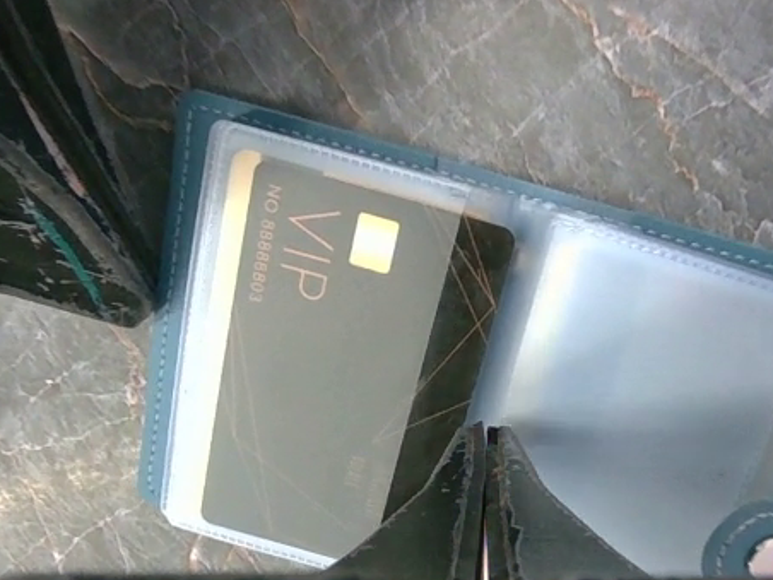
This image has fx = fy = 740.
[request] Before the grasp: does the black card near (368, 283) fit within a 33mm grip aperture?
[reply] Nope
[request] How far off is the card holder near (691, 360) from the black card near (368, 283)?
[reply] 66mm
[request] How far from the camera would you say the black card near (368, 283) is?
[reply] Roughly 148mm from the viewpoint.
